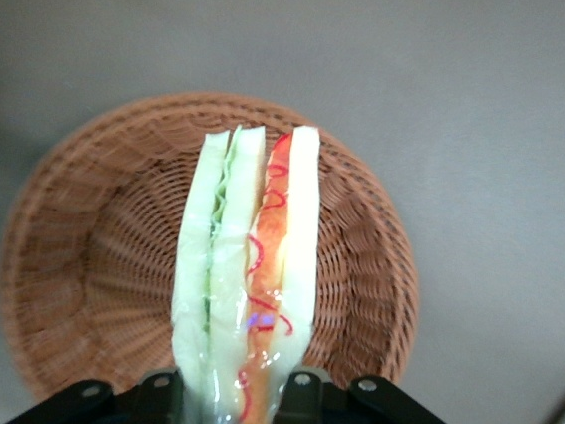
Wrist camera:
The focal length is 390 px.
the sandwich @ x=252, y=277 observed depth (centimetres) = 13.2
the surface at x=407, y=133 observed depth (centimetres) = 30.3
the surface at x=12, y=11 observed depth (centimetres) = 29.7
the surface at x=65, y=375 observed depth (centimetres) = 29.5
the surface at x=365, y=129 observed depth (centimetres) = 30.3
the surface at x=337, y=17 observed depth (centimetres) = 29.3
